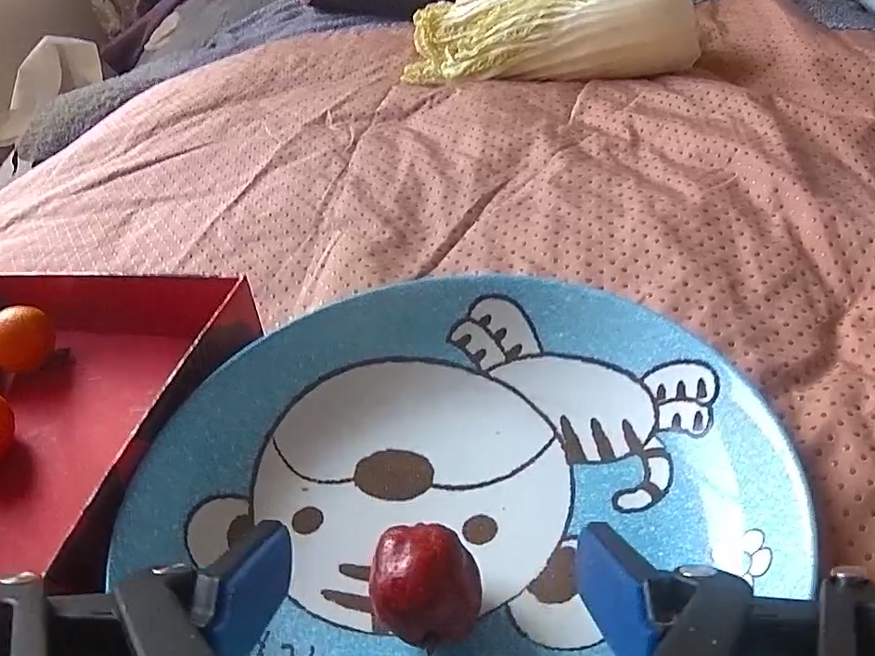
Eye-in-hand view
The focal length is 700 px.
> For a 1.2 centimetres opening, is the red fruit near (423, 577) narrow enough? Write 1 for yes and 0 for no.
0
> Kindly provide the distance between the red tray near (46, 510) and the orange near (20, 334). Answer in cm.
About 9.7 centimetres.
